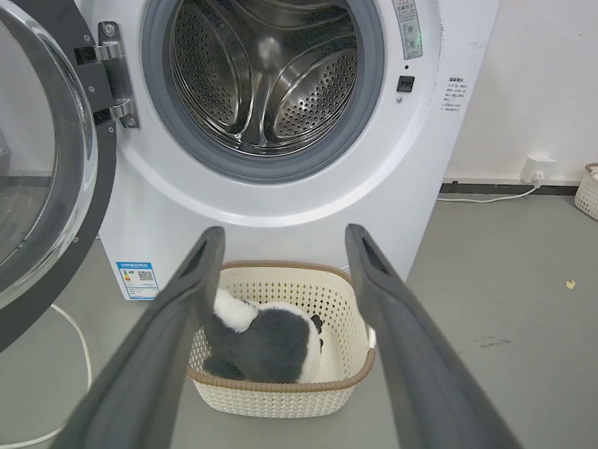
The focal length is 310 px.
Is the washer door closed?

No, it's open.

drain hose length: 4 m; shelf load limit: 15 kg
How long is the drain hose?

4 m

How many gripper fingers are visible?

Two gripper fingers are visible.

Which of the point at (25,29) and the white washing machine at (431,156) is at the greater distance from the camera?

The white washing machine at (431,156)

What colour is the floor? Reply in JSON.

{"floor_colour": "grey"}

